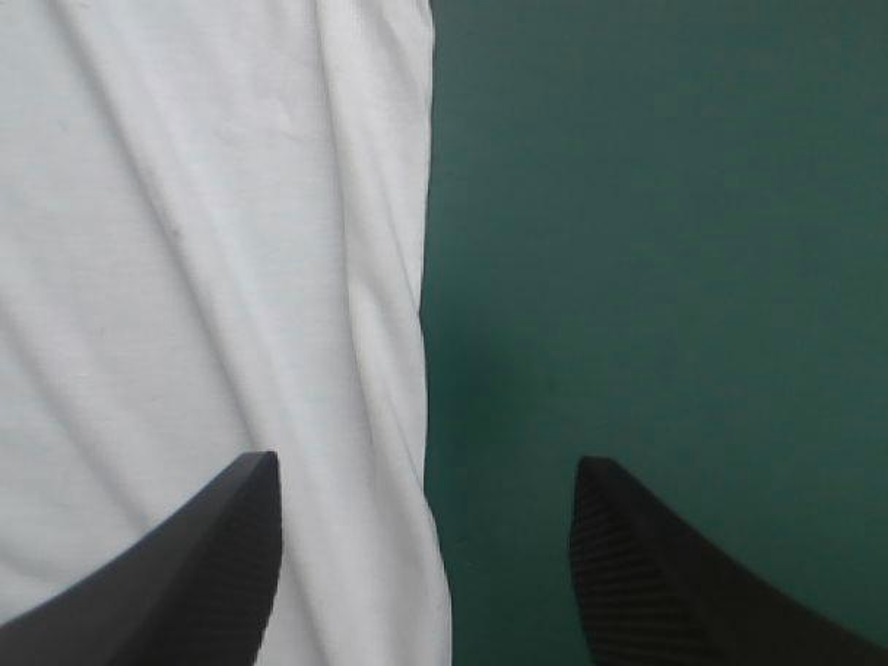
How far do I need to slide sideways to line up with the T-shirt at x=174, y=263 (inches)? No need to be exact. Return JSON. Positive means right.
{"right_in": -4}

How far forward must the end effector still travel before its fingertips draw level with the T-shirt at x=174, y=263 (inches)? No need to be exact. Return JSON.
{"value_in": 7}

